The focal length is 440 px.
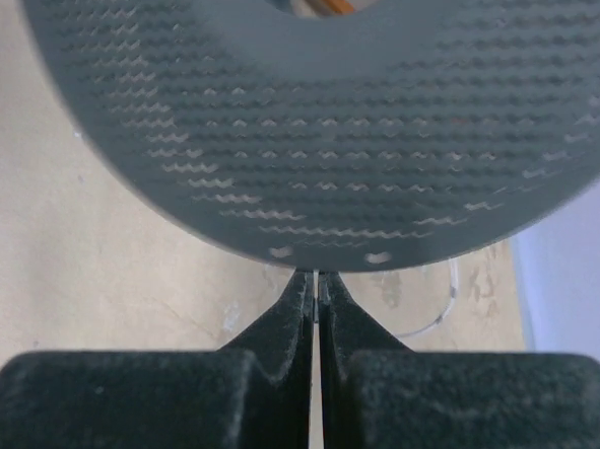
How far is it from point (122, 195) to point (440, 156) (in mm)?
287

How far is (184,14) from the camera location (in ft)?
0.406

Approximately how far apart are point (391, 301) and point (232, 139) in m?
0.331

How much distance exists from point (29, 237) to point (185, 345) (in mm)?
130

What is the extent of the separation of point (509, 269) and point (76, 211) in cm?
45.6

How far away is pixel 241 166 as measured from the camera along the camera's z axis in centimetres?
12.8

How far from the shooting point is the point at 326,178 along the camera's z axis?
4.80 inches

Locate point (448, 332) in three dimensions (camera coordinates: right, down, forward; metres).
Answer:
(0.153, 0.112, 0.444)

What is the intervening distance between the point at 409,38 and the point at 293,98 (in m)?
0.033

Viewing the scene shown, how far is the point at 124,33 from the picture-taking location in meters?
0.130

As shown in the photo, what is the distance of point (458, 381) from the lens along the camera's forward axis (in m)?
0.032

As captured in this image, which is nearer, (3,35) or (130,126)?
(130,126)

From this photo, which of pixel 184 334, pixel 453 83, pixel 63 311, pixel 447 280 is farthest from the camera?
pixel 447 280

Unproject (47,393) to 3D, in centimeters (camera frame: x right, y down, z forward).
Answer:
(-1.9, 1.3, 3.4)

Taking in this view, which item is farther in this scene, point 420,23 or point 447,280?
point 447,280

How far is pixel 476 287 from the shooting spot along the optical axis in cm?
48.0

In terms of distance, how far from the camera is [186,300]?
13.41 inches

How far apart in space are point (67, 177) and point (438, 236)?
0.297m

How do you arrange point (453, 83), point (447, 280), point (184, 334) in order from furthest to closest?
point (447, 280), point (184, 334), point (453, 83)

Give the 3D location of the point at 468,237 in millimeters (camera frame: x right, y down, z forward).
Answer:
(46, 4, 117)

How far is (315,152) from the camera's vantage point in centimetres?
12.1

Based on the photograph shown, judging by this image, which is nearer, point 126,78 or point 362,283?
point 126,78

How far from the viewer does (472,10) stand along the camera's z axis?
105 mm
